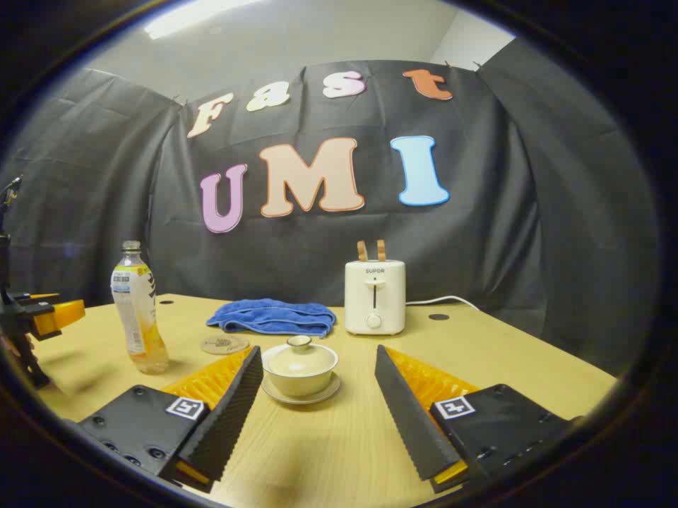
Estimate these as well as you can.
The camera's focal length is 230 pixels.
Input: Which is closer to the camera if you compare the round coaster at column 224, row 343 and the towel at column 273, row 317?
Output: round coaster
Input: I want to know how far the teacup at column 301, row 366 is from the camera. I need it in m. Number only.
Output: 0.224
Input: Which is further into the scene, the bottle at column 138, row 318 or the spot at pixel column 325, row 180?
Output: spot at pixel column 325, row 180
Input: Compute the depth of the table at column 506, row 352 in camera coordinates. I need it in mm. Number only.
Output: 299
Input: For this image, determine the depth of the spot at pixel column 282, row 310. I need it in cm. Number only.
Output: 53.9
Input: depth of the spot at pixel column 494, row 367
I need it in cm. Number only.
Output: 25.7
